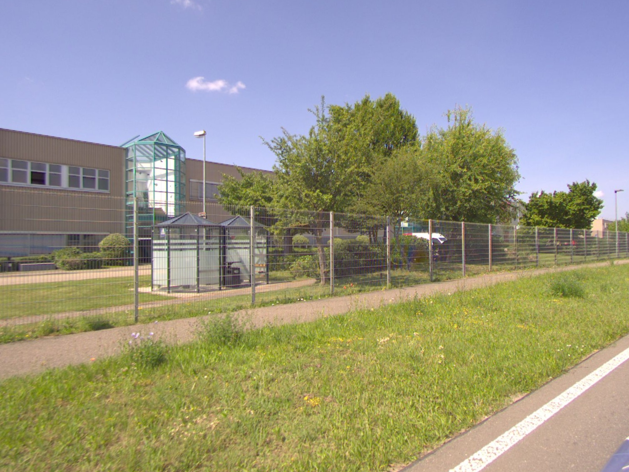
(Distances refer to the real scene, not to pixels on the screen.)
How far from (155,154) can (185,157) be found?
16.3 feet

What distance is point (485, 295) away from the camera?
886 cm

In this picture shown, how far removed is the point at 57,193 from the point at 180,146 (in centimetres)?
1084

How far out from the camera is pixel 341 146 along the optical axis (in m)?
11.8

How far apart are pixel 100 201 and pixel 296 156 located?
1195 inches

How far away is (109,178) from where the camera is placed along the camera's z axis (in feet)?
120

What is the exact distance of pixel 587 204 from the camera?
45.6 metres

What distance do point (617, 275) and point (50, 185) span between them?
37.4m

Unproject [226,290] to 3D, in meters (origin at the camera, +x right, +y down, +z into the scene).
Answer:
(-3.29, 1.96, 15.36)

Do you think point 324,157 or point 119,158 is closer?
point 324,157

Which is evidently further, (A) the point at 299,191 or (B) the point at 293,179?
(B) the point at 293,179

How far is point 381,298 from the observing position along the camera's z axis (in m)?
10.0

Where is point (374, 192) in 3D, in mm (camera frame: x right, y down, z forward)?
(2556, -1775, 17615)

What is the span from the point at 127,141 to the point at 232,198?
22.7 m

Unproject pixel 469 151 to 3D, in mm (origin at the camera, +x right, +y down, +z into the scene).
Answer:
(7267, -3795, 19518)

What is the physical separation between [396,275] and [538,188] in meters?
42.0

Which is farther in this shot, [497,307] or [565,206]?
[565,206]

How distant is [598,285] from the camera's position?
11915 mm

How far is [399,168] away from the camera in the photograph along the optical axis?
15.8m

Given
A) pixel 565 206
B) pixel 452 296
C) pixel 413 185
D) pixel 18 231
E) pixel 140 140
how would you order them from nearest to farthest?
1. pixel 452 296
2. pixel 413 185
3. pixel 18 231
4. pixel 140 140
5. pixel 565 206

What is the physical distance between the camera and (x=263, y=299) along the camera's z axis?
921 cm

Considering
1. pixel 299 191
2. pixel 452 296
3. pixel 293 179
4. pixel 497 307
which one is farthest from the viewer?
pixel 293 179

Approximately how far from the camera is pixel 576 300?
9566mm
